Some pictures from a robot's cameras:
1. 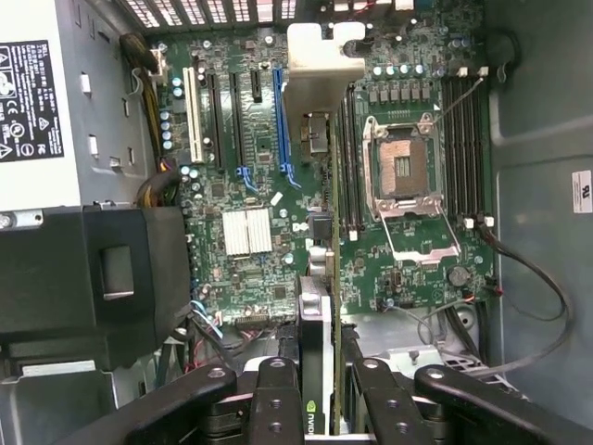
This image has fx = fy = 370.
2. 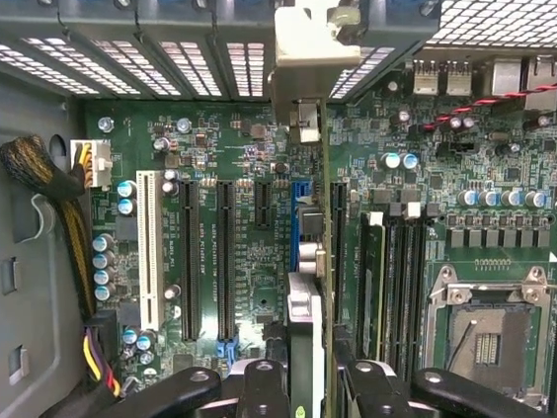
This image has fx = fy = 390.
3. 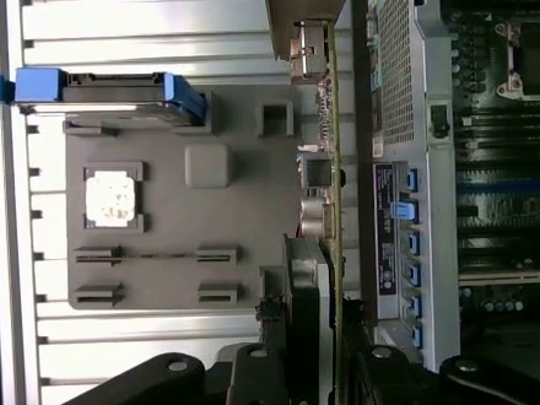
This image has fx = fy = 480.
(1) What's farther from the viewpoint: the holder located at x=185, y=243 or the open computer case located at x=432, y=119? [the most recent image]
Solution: the holder
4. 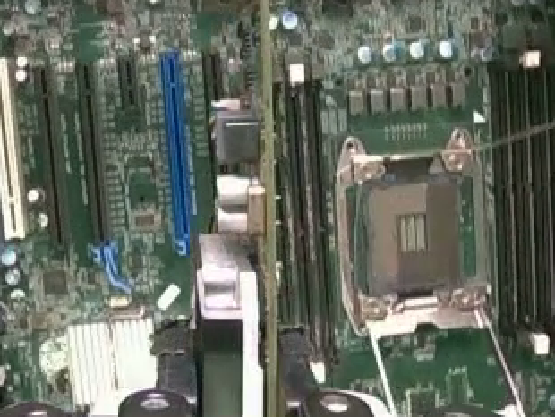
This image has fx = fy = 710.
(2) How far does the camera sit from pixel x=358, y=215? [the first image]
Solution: about 35.9 centimeters
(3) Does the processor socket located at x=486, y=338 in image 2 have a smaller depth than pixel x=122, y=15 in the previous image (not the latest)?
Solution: yes
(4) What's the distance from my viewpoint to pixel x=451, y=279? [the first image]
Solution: about 36.6 centimeters
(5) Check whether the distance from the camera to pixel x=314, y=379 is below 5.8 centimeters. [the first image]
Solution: no
